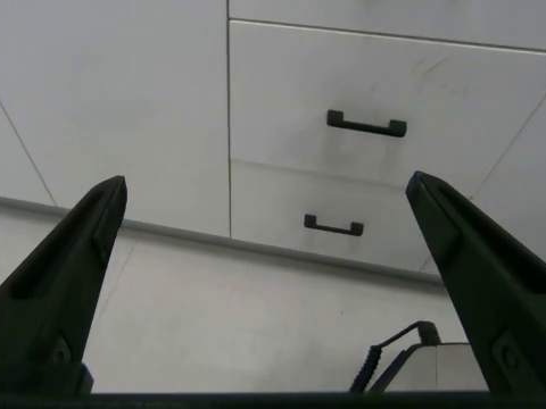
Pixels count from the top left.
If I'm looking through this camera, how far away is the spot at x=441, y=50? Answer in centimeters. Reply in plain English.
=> Seen from the camera, the spot at x=441, y=50 lies at a depth of 44.3 centimeters.
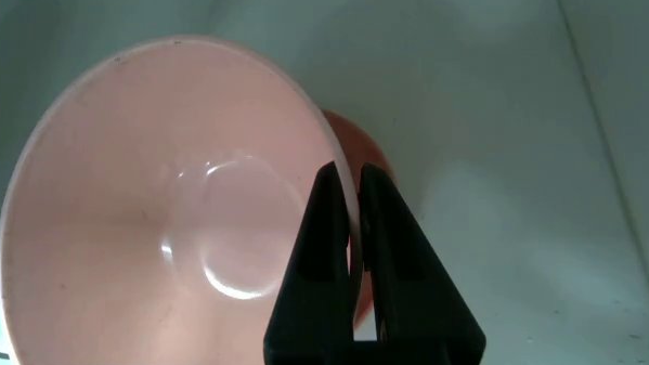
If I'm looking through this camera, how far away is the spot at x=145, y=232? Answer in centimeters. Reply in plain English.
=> Seen from the camera, the spot at x=145, y=232 lies at a depth of 16.2 centimeters.
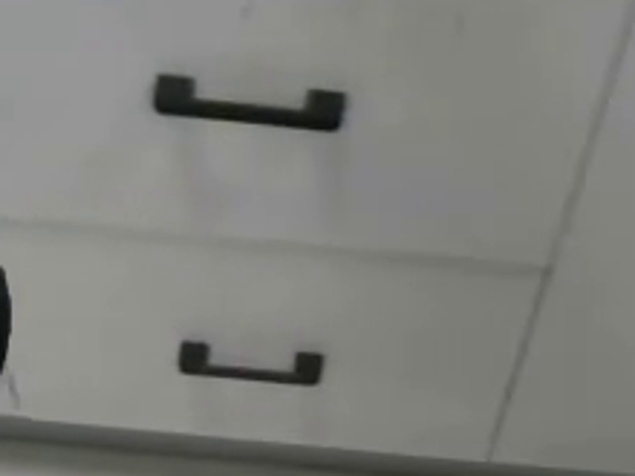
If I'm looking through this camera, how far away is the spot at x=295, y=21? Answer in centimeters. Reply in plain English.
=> Seen from the camera, the spot at x=295, y=21 lies at a depth of 50.7 centimeters.
